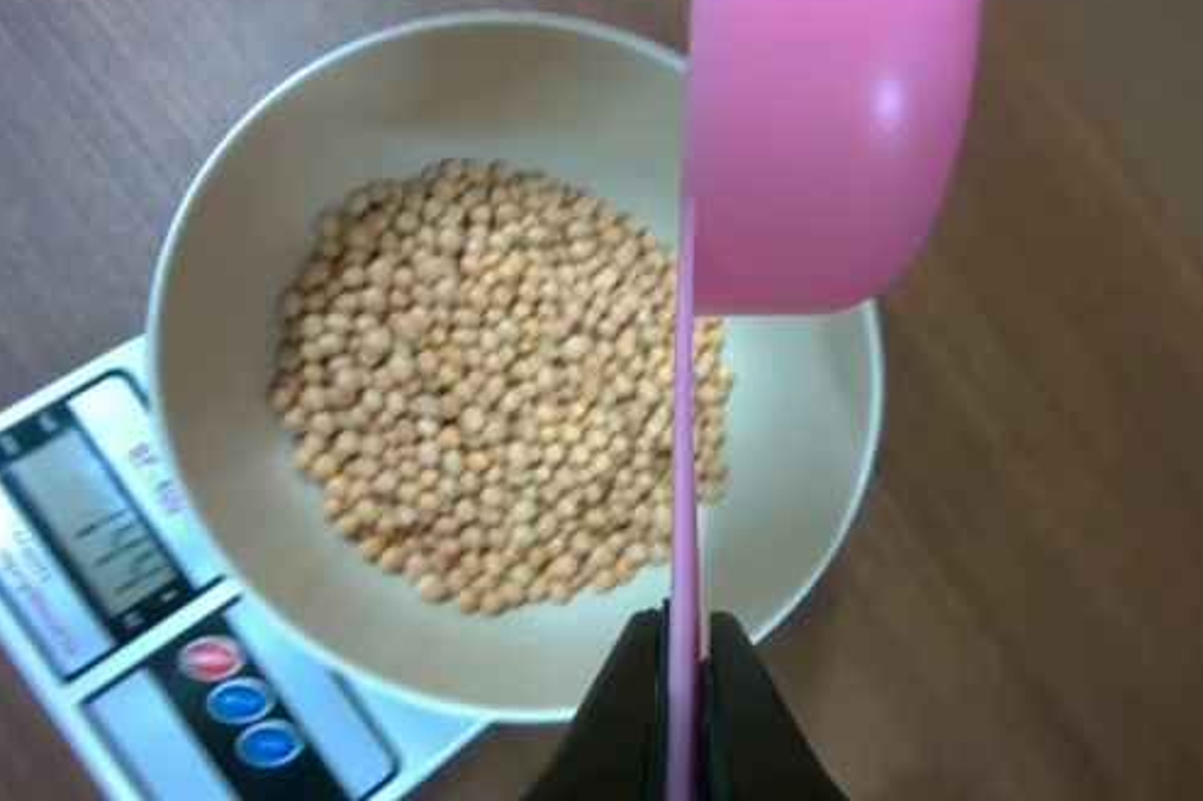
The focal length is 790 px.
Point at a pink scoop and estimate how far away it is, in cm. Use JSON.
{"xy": [836, 6], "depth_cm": 9.7}
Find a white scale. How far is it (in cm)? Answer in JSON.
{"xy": [203, 714], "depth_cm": 21.3}
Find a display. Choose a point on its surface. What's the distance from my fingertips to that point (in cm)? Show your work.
Where the fingertips would meet: at (684, 651), depth ≈ 9.5 cm
Display: at (96, 522), depth ≈ 21.6 cm
Forward = object depth - fingertip depth = 21.6 - 9.5 = 12.1 cm
Right of the fingertips ≈ -16.3 cm
Down from the fingertips ≈ 1.0 cm
Straight-line distance = sqrt(forward^2 + right^2 + down^2) = sqrt(12.1^2 + (-16.3)^2 + 1.0^2) = 20.3 cm
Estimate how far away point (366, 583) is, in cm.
19.5
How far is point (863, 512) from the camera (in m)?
0.31
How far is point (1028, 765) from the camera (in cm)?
30.6
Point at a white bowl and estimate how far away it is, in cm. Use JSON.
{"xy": [544, 93], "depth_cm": 22.2}
